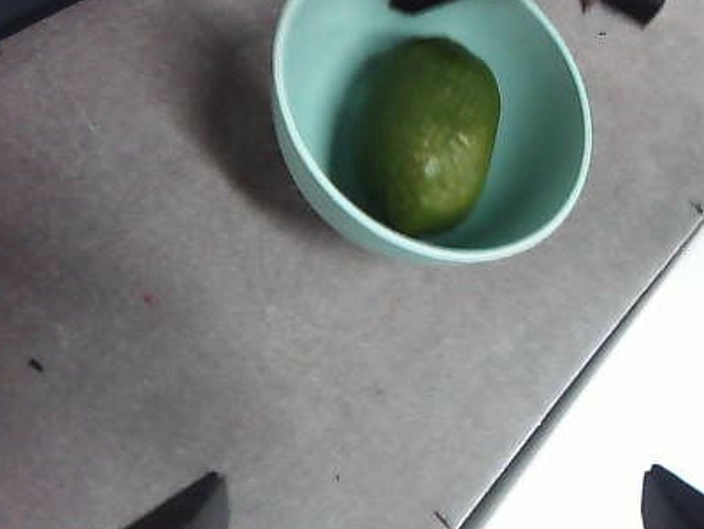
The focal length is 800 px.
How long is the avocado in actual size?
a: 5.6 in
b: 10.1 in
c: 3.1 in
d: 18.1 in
c
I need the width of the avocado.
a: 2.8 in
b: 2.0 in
b
